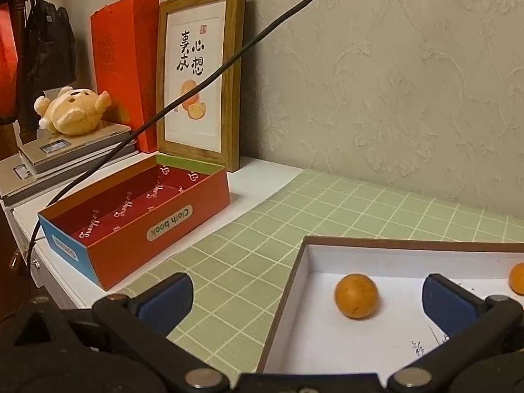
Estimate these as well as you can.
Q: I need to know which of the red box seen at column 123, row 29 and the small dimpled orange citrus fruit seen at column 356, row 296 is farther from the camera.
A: The red box.
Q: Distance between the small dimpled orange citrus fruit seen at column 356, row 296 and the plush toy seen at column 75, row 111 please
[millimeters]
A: About 720mm.
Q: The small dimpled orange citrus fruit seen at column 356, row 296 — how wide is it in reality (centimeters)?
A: About 3.9cm.
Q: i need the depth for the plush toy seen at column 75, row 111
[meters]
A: About 0.652m.
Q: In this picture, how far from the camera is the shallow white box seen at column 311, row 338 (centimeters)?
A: About 28.8cm.
